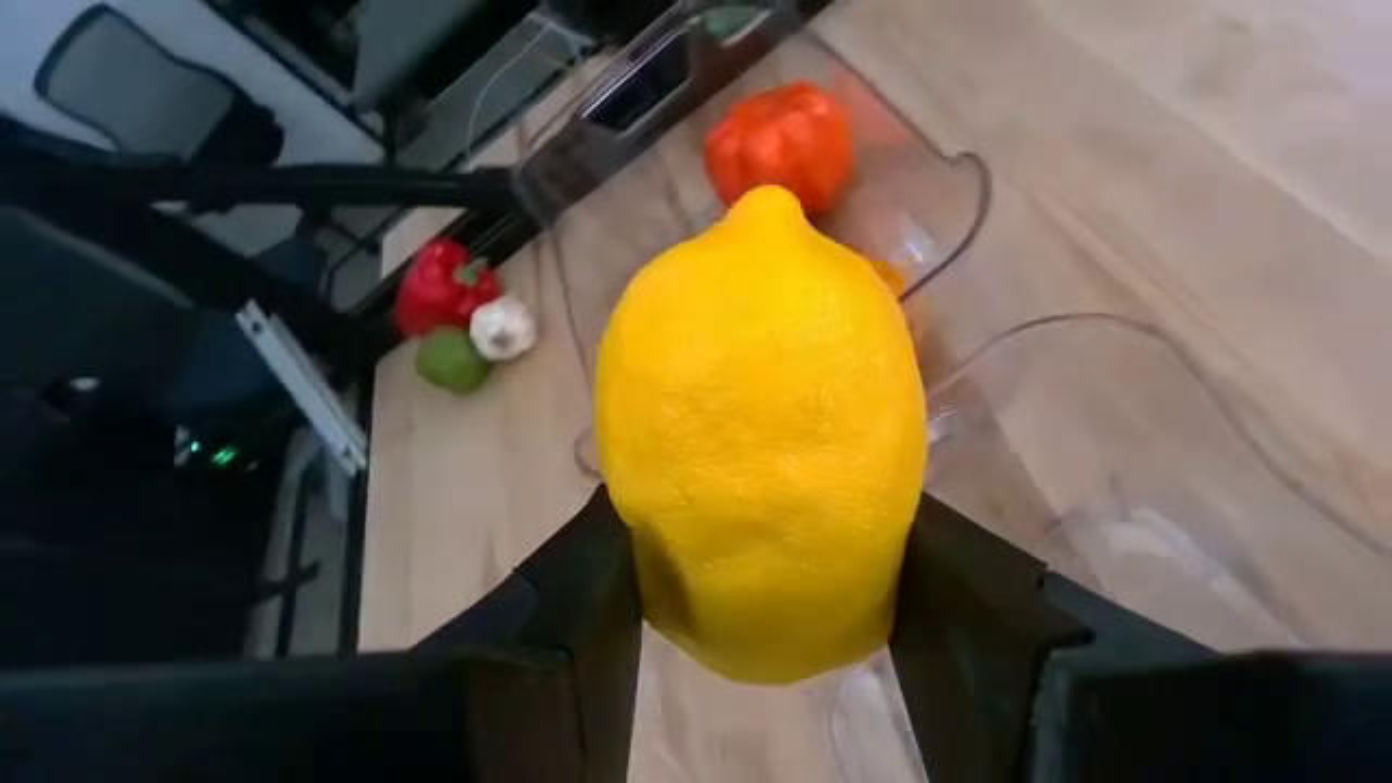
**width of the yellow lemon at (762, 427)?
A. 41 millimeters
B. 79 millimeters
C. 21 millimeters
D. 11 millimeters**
A

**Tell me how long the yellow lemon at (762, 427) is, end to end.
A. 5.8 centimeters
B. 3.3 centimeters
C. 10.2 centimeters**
A

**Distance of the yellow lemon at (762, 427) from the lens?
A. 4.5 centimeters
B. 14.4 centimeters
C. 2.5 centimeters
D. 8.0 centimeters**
D

